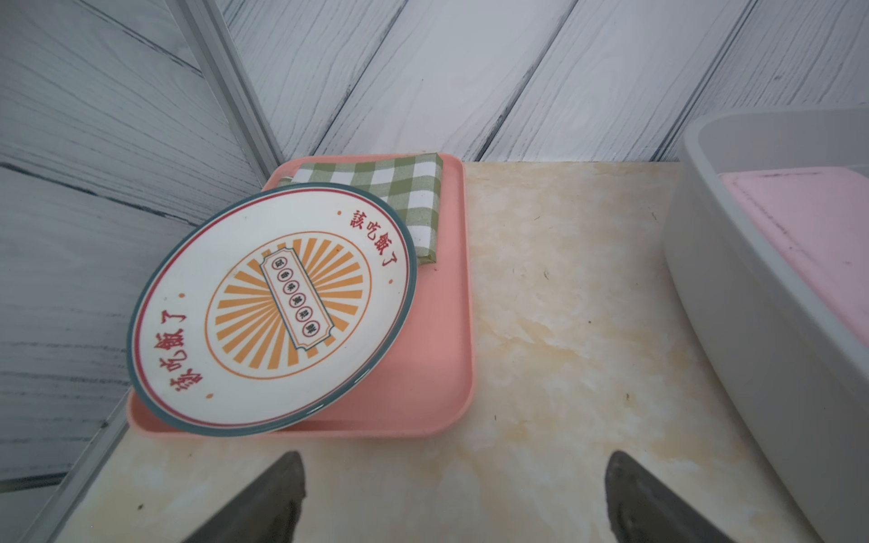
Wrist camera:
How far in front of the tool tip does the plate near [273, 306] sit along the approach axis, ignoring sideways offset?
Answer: About 13.7 cm.
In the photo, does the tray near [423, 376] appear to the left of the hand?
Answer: Yes.
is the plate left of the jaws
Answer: Yes.
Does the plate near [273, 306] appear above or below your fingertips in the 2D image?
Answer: Above.
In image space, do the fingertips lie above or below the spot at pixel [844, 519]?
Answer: Above.
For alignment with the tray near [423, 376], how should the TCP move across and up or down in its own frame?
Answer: 1.3 cm left / 5.5 cm down.
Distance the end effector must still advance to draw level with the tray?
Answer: About 9.4 cm.
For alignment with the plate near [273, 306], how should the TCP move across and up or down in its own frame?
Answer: 12.9 cm left / 2.9 cm down.
